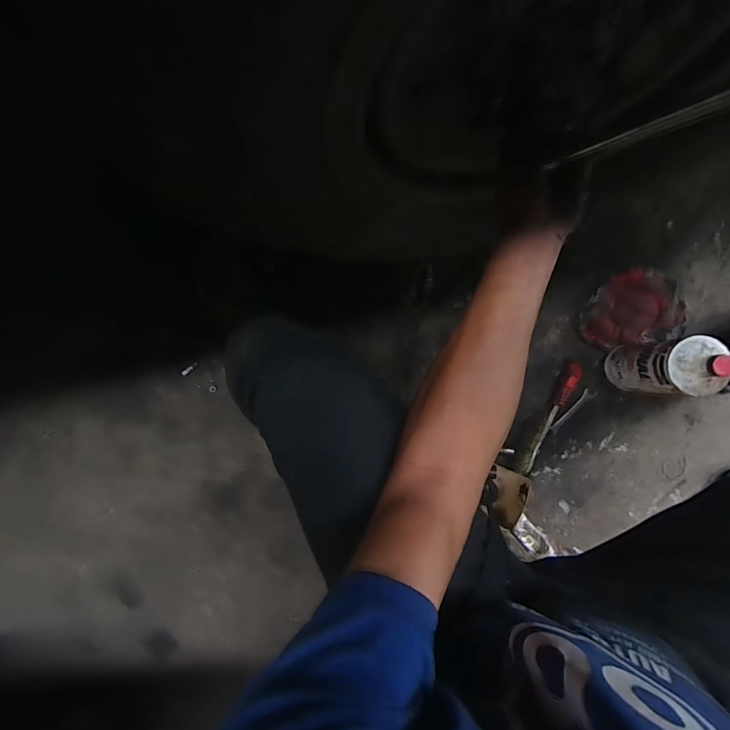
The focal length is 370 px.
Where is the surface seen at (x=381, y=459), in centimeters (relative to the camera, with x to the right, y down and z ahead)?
(1.4, 7.9, 31.3)

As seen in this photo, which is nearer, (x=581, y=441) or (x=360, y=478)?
(x=360, y=478)

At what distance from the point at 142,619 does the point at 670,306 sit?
1216 millimetres

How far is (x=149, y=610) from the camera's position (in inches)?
30.58

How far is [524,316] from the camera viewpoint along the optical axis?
0.34 meters

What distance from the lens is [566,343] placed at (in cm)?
71.2

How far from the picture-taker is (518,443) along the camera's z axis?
0.71 meters

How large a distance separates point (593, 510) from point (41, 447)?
1.12 m

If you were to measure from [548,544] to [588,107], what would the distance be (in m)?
0.69

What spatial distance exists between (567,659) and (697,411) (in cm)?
68.2

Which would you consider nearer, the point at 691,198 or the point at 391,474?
the point at 391,474

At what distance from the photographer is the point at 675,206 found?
0.69 m

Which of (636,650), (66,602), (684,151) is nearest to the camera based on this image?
(636,650)

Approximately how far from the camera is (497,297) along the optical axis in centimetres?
33.8

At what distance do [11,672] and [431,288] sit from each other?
1.08 m

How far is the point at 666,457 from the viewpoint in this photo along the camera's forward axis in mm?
698

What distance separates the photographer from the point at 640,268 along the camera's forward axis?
70.2 centimetres

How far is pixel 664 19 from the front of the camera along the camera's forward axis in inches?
12.35

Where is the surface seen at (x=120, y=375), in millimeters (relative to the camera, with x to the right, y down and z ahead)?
(-559, 25, 851)

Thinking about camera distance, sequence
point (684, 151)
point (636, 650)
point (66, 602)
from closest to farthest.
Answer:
point (636, 650) → point (684, 151) → point (66, 602)

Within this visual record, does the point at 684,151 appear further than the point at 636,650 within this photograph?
Yes

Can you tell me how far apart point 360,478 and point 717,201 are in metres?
0.85

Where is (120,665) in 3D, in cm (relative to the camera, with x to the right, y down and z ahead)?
(-48.5, 59.7, 73.7)
